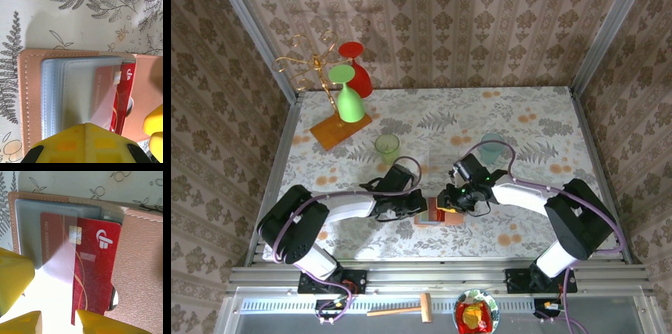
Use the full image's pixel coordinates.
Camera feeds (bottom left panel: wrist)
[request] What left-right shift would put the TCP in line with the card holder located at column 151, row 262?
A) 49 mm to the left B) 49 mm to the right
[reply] B) 49 mm to the right
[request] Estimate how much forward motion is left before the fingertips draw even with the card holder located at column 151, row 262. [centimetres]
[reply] 1.0 cm
